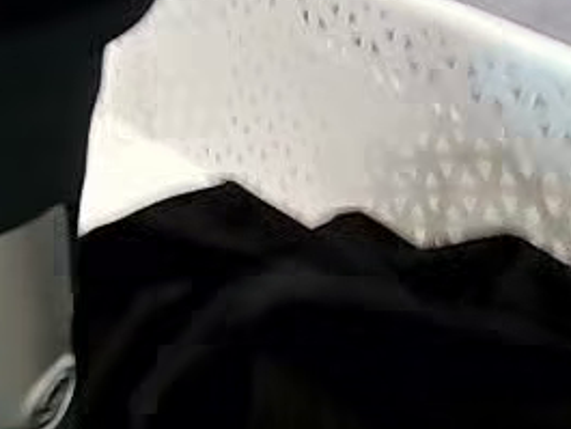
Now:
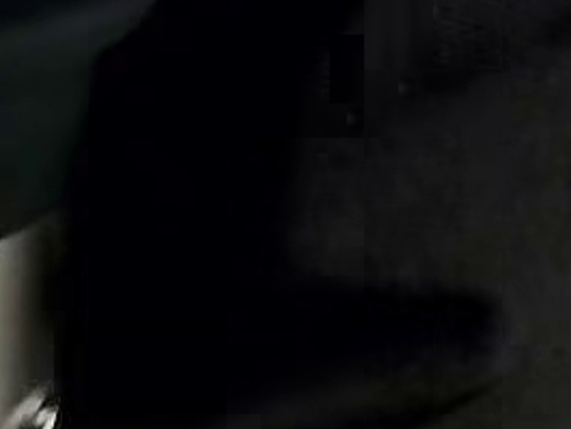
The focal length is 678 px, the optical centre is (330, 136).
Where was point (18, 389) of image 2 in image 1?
on the gripper
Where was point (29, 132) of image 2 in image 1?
on the gripper
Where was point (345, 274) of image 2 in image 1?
out of view
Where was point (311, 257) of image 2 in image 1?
out of view
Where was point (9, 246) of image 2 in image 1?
on the gripper
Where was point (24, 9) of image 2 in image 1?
on the gripper
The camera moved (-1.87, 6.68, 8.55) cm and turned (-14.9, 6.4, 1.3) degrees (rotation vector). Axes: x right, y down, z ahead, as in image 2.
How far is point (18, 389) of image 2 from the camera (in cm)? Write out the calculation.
Same point in image 1: it moves with the camera, so can't triangulate
Depth by eye ≈ 6.9 cm
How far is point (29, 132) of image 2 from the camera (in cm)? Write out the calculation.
Same point in image 1: it moves with the camera, so can't triangulate
Depth by eye ≈ 5.8 cm
